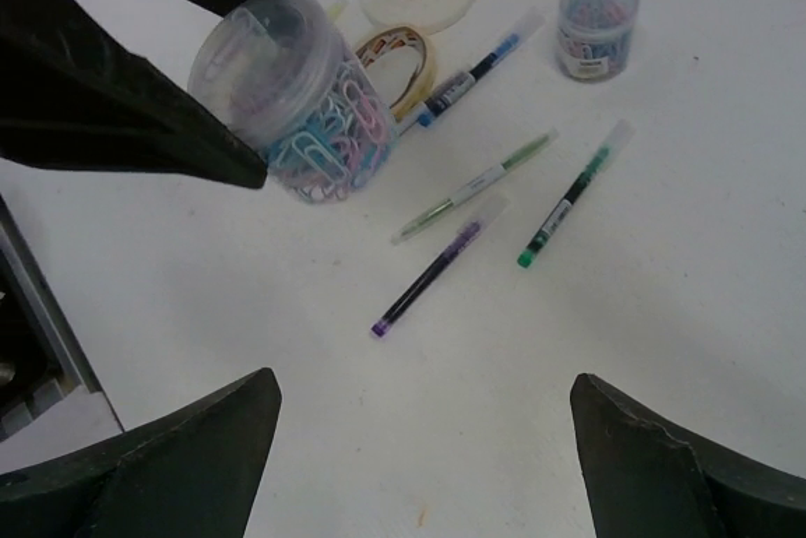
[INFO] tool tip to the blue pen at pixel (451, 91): 0.37 metres
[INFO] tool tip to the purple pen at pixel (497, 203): 0.29 metres
